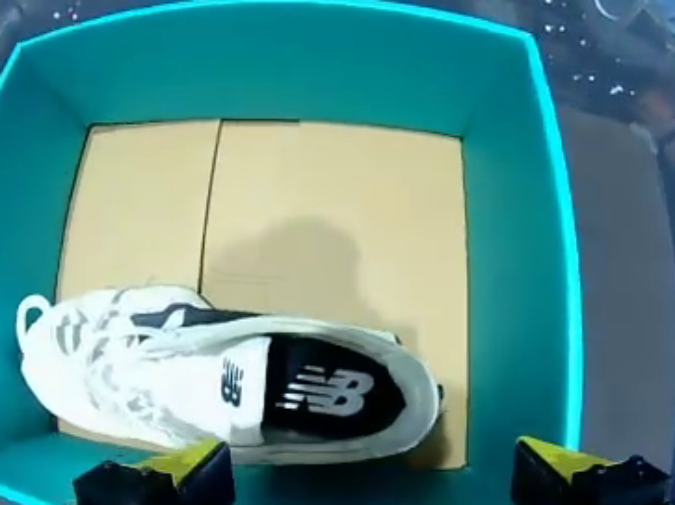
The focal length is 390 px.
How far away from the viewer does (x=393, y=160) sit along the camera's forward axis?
12.79 inches

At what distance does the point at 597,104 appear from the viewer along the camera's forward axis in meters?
0.377

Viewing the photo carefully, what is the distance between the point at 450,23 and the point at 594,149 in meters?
0.259

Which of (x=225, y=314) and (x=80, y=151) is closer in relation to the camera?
(x=225, y=314)

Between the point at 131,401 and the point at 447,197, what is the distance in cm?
27.6

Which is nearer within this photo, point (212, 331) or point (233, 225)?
point (212, 331)

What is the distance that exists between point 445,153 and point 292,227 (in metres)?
0.147

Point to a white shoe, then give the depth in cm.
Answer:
(235, 390), 17.5 cm

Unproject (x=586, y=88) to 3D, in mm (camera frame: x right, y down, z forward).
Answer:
(294, -214, 382)

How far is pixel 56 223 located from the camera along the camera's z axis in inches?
11.17

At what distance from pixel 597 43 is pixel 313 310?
0.530 m

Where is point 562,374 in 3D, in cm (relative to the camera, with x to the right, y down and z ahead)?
(10.9, 5.7, 16.2)

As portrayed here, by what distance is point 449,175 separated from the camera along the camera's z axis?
1.066 feet

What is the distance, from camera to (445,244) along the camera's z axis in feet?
1.016

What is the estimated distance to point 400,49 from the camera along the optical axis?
0.237m

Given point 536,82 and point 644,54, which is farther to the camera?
point 644,54

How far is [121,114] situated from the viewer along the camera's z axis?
1.004 ft

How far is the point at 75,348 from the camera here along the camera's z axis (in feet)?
0.660
